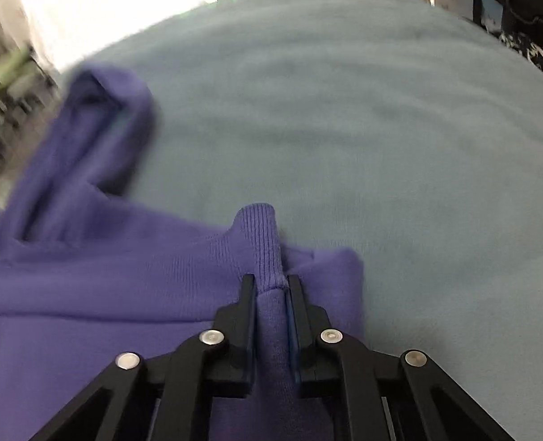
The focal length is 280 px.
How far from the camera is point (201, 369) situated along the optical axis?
2.44 inches

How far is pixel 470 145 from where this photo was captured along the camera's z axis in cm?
13.5

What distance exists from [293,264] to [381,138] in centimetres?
9.3

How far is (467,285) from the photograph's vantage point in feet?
0.297

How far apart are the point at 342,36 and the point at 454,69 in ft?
0.430

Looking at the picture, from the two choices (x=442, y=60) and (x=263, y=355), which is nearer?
(x=263, y=355)

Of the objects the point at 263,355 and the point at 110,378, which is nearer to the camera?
the point at 110,378

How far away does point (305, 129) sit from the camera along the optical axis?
0.527 feet

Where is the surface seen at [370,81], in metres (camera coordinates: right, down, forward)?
(0.079, -0.109, 0.188)

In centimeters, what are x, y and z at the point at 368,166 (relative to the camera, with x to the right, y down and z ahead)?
(5.1, -2.8, 13.6)

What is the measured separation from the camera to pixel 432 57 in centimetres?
21.0

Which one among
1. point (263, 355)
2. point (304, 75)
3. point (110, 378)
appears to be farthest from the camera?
point (304, 75)

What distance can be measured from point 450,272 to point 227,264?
0.317 feet

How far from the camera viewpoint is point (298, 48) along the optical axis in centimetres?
24.3

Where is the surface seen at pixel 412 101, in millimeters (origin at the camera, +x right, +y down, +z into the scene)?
(103, -86, 167)

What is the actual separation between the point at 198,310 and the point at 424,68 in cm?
26.4

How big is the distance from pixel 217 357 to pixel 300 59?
0.815 feet

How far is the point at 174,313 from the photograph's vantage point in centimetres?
11.3

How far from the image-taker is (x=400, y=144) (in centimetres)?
14.2

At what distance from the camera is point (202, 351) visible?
68 millimetres

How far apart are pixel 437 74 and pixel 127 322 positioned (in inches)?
11.59

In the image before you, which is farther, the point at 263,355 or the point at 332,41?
the point at 332,41

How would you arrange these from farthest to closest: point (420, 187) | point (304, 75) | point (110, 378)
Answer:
point (304, 75)
point (420, 187)
point (110, 378)
